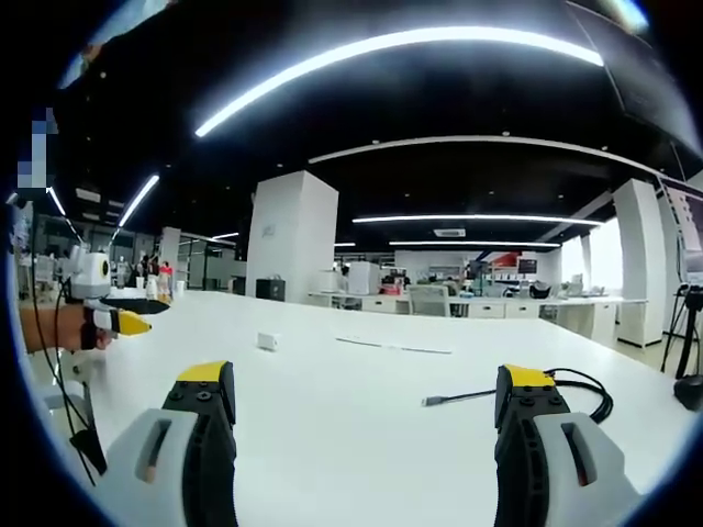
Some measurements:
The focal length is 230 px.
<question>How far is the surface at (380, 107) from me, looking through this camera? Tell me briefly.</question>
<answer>Roughly 2.1 metres from the viewpoint.</answer>
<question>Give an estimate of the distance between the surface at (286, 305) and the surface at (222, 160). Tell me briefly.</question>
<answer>I get 3.1 metres.</answer>
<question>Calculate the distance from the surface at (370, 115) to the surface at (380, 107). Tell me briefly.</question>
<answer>The distance is about 0.2 metres.</answer>
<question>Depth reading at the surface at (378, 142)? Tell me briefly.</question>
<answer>Roughly 2.7 metres from the viewpoint.</answer>
